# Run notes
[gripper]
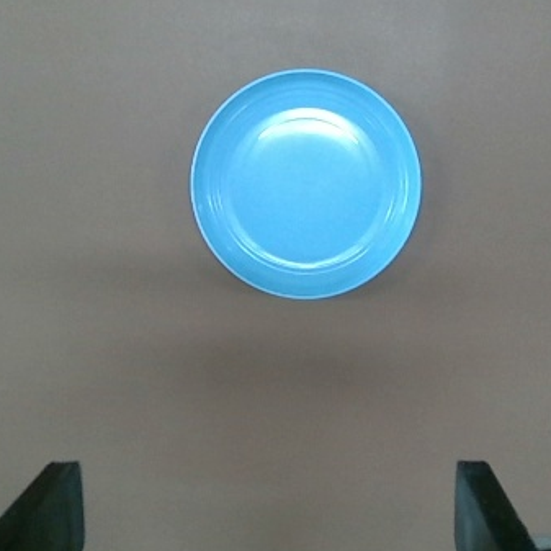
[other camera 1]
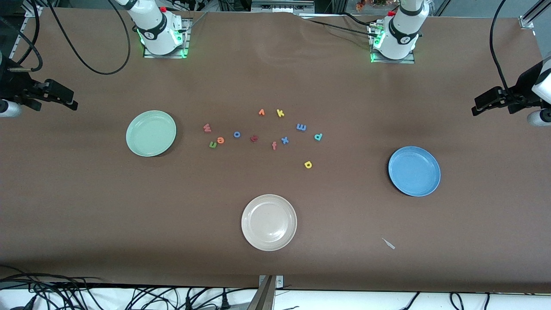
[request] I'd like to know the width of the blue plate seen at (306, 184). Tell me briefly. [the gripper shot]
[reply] roughly 7.8 inches
